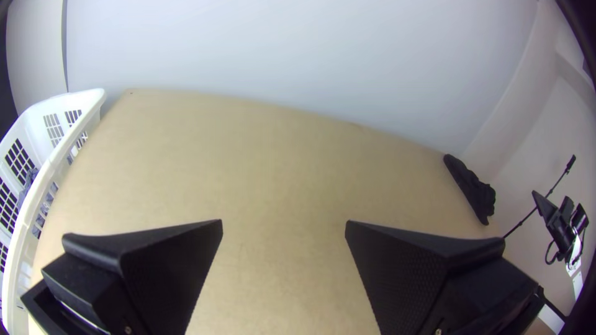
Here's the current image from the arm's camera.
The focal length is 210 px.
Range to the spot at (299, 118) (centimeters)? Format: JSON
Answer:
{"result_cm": 49}
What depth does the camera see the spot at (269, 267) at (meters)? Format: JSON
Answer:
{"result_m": 0.23}
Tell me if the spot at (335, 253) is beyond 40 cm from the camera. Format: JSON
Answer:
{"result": false}
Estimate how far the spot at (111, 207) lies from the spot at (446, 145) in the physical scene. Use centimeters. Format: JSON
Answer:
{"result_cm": 125}
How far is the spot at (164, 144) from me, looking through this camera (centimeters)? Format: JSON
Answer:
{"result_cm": 31}
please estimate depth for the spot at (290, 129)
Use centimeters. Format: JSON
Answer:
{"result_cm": 44}
